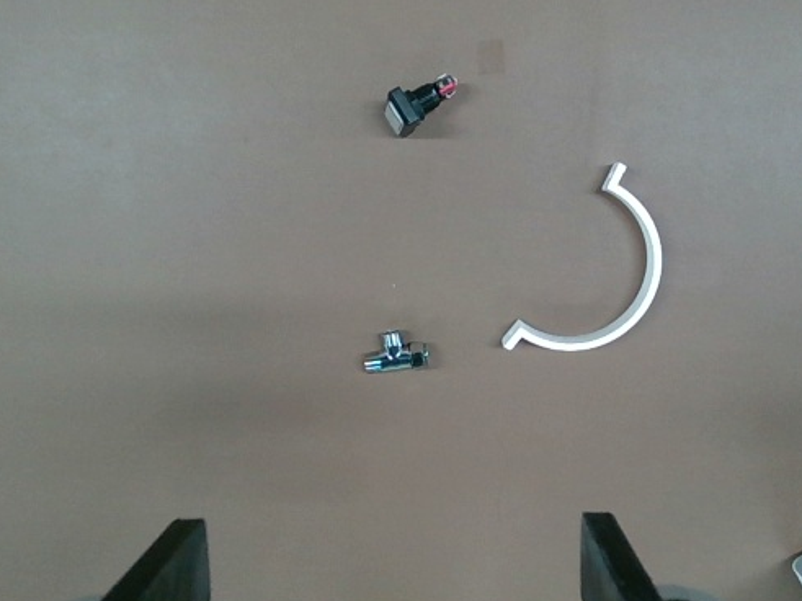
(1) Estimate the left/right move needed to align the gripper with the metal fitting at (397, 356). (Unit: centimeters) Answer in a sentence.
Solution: Compared with the fingertips, the metal fitting at (397, 356) sits off to the side by 2.8 centimeters to the left.
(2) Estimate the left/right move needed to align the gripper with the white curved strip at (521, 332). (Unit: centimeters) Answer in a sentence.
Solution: Compared with the fingertips, the white curved strip at (521, 332) sits off to the side by 8.6 centimeters to the right.
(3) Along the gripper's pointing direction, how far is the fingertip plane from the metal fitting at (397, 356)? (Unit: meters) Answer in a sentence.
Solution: For the fingertips to be even with the metal fitting at (397, 356), the arm must advance 0.424 meters.
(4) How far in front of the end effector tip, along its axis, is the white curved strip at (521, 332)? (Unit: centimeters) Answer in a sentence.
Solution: To be level with the white curved strip at (521, 332), the gripper must still advance 41.6 centimeters.
